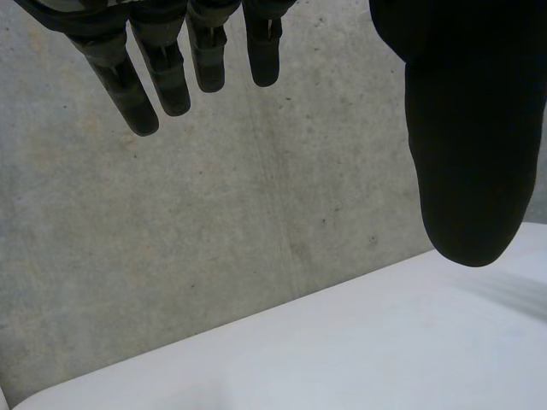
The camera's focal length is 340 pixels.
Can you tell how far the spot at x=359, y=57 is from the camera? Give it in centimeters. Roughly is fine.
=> 74 centimeters
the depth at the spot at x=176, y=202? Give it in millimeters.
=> 656 millimeters
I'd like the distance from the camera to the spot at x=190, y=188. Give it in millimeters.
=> 661 millimeters
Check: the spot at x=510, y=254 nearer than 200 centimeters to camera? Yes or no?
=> yes
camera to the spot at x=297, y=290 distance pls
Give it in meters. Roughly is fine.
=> 0.75 meters
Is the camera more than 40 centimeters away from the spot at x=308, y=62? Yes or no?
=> yes
